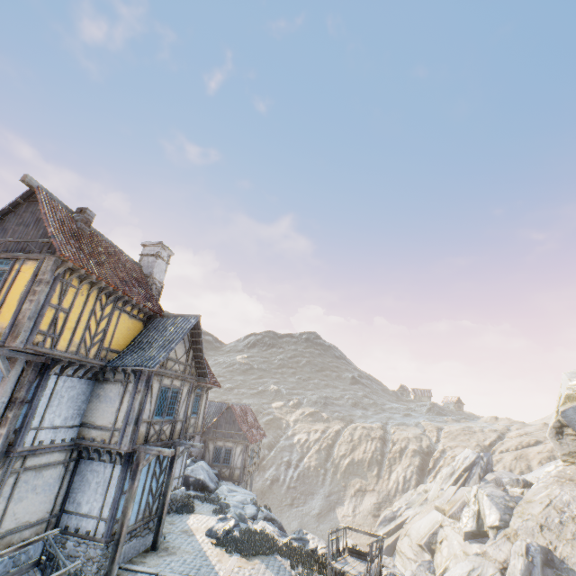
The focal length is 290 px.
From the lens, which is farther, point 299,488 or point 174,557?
point 299,488

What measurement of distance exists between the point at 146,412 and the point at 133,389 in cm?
115

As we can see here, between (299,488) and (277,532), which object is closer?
(277,532)

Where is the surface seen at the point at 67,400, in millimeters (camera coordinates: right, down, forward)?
(-8391, 4255, 10938)

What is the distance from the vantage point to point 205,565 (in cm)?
1144

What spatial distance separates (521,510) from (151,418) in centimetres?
3323

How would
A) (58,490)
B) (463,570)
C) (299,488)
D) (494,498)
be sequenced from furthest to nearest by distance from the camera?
(299,488) → (494,498) → (463,570) → (58,490)

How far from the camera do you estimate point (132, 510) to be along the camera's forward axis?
455 inches

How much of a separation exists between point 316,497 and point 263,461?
38.3 feet

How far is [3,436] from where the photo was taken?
8.98m

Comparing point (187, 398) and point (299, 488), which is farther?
point (299, 488)

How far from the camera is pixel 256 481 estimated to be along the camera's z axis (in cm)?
4544

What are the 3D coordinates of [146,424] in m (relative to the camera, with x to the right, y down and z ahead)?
(-5.90, 5.67, 11.98)

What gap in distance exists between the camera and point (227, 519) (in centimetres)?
1466

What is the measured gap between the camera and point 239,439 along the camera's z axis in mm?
25234

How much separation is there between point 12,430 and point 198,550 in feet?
29.8

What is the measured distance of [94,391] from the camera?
1210 cm

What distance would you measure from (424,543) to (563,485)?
14.4 meters

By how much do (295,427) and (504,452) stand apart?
37643 millimetres

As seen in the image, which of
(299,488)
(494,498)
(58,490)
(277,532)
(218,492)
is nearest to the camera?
(58,490)

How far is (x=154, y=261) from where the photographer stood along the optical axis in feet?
56.9

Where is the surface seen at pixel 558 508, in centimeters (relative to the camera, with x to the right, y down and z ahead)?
(2202, 1792, 2345)

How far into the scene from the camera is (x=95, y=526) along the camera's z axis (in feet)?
34.5
